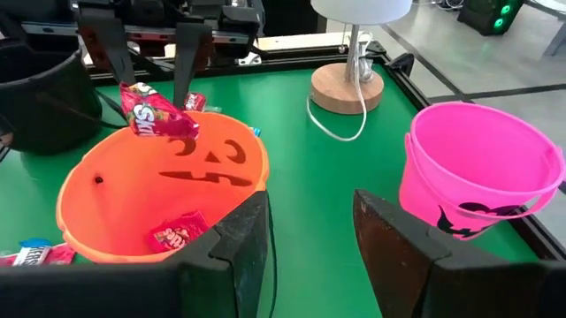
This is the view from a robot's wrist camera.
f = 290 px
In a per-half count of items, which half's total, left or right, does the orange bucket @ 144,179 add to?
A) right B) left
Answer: B
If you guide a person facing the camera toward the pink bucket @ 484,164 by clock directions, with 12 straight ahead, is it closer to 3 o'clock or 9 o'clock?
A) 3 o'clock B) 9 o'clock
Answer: B
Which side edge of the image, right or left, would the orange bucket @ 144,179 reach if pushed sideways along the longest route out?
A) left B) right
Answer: B
